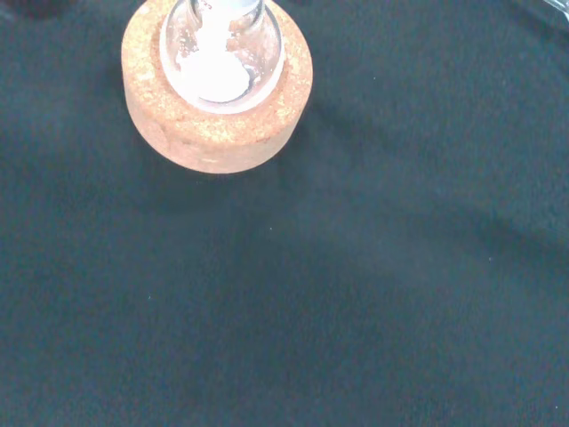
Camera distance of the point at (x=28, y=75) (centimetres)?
23.2 centimetres

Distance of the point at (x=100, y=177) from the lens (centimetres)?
22.5 centimetres

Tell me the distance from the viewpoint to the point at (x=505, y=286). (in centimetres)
25.1 centimetres

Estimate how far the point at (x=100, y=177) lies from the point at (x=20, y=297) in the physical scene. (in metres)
0.055 metres

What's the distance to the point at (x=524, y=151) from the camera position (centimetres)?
27.9 centimetres

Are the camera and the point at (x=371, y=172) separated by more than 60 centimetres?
no

